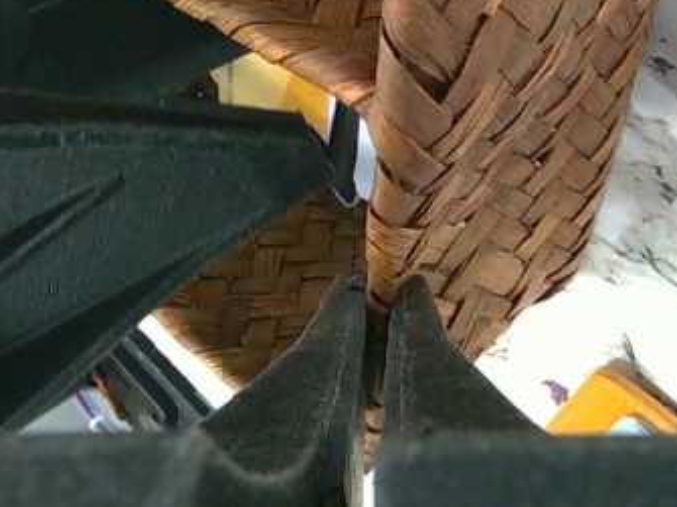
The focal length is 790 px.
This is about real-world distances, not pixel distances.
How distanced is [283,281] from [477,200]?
98mm

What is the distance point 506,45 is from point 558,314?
11.8 cm

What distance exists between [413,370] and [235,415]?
0.02 m

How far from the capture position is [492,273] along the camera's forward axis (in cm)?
14.9

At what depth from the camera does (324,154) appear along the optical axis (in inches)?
5.44

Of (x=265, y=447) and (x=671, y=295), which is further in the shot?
(x=671, y=295)

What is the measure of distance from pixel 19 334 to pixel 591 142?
0.11m

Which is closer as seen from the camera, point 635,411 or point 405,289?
point 405,289

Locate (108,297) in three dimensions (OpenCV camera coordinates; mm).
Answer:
(-39, 7, 140)

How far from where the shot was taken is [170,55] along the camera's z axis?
0.18 metres

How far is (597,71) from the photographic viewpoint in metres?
0.14

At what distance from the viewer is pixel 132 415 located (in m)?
0.53

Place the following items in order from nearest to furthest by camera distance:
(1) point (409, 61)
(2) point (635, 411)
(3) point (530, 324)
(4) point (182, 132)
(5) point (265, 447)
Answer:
(5) point (265, 447), (1) point (409, 61), (4) point (182, 132), (2) point (635, 411), (3) point (530, 324)

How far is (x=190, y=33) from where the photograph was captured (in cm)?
17.5

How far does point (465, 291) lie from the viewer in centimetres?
14.4

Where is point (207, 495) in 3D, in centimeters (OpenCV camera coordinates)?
(-0.6, 1.2, 4.1)

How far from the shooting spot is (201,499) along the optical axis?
41 mm

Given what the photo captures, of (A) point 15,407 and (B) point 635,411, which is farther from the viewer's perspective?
(B) point 635,411

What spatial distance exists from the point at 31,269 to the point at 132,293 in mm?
17

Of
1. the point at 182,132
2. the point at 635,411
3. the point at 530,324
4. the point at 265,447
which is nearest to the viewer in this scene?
the point at 265,447

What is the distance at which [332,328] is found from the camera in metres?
0.12

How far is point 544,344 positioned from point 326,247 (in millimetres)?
67

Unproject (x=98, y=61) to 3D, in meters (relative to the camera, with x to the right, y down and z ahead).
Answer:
(-0.052, -0.042, 0.174)
